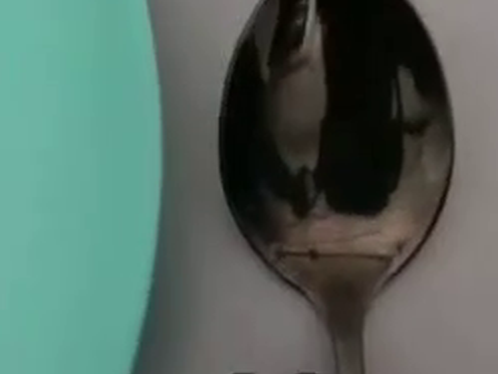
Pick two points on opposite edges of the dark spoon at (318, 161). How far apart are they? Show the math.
Real size: about 3.8 cm
Endpoints: (220, 121), (441, 211)
Size in pixels = sqrt((441 - 220)^2 + (211 - 121)^2) = 239 px
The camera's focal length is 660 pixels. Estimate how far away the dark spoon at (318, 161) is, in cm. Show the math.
Distance from the camera = focal length * real size / size in pixels = 660 * 3.8 / 239 = 10.5 cm
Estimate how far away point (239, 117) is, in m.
0.107
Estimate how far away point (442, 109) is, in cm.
10.5
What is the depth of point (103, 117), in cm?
10.4
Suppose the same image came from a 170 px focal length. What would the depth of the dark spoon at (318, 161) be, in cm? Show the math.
Distance from the camera = focal length * real size / size in pixels = 170 * 3.8 / 239 = 2.7 cm
